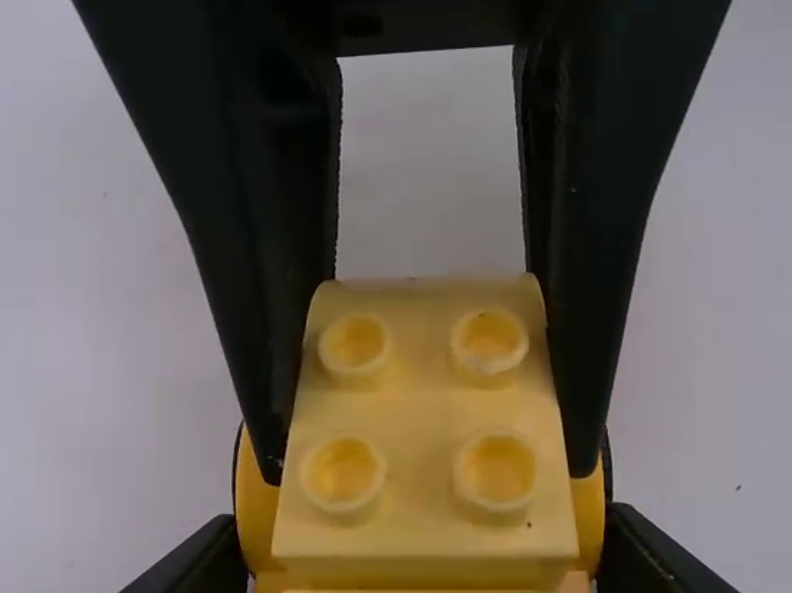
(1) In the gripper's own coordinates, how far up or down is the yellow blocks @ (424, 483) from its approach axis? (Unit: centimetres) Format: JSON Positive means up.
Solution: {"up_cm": 2.8}
